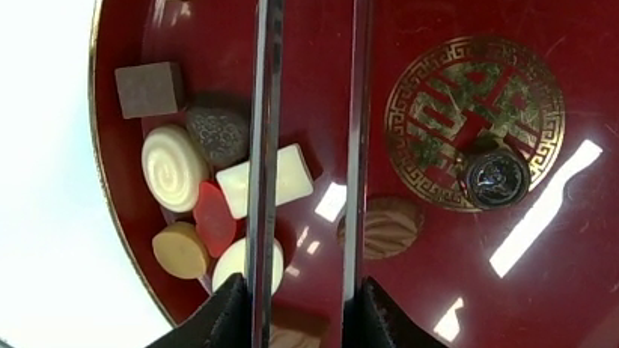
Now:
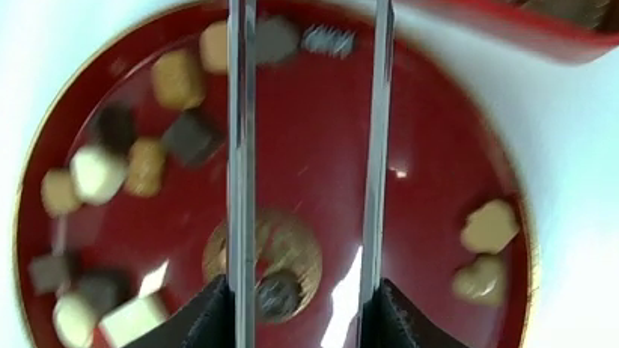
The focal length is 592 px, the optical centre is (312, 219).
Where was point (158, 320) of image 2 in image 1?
[308, 184]
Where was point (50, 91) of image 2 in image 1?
out of view
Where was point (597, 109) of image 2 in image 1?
out of view
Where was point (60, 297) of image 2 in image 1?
[156, 131]
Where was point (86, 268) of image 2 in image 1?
[197, 93]
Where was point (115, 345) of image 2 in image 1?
[234, 212]
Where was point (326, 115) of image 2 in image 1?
out of view
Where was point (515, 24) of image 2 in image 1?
out of view
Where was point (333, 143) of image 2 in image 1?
out of view
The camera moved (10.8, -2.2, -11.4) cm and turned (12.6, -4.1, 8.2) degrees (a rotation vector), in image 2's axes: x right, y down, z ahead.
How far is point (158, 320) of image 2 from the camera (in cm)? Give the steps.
Same point in image 1: (308, 184)
Lens distortion: small
Corrected for the turn = (308, 184) rotated by (-12.6, 4.1, -8.2) degrees = (355, 313)
Disparity in x = 355 - 158 = 197 px
Pixels from centre = 355 - 312 = 43 px
Depth = (focal length * move right - pixels from centre * move ahead) / disparity = (592 * 10.8 - 43 * (-11.4)) / 197 = (6393.6 - (-490.2)) / 197 = 6883.8 / 197 = 34.9 cm
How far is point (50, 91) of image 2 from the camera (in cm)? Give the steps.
Same point in image 1: out of view, so can't triangulate
Estimated depth: about 36.5 cm
